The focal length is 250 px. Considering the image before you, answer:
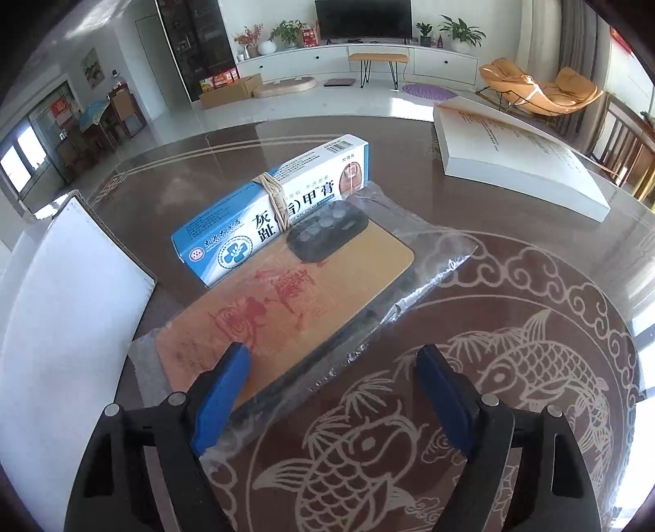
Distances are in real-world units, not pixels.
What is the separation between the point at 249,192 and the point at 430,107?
186.4 cm

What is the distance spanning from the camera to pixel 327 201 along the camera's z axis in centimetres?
17.1

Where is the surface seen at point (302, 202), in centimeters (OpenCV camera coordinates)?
(-1.9, -5.1, 15.8)

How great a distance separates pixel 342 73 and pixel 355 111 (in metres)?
0.91

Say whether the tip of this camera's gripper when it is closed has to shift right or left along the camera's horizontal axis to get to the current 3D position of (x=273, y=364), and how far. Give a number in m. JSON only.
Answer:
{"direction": "left", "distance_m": 0.029}

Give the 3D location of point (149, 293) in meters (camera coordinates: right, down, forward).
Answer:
(-0.138, 0.009, 0.156)

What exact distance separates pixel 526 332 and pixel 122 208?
1.476ft

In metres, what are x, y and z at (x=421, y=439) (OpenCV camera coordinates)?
(0.044, 0.077, 0.100)

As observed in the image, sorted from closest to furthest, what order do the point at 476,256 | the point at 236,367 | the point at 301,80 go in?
the point at 236,367 → the point at 476,256 → the point at 301,80

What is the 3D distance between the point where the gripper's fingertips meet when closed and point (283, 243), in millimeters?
72

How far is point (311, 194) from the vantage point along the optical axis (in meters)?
0.16

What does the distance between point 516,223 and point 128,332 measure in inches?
12.08

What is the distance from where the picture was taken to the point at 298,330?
4.88 inches

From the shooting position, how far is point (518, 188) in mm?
176

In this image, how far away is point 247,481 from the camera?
95 millimetres

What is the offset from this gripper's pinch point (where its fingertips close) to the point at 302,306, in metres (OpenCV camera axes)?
(-0.016, -0.023, 0.001)

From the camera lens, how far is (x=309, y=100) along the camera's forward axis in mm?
1614

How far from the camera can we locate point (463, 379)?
8.1 centimetres

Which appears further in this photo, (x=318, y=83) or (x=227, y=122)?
(x=318, y=83)

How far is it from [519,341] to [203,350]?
183 millimetres

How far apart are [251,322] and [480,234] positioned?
163 millimetres

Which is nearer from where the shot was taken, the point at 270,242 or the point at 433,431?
the point at 433,431

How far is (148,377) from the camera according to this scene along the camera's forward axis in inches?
5.09

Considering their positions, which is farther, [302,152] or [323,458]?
[302,152]

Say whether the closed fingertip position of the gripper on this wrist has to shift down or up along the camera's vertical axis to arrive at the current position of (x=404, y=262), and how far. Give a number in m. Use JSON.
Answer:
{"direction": "up", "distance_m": 0.047}

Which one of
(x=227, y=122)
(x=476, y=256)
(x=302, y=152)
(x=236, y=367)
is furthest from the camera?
(x=227, y=122)

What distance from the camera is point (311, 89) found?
176.7 cm
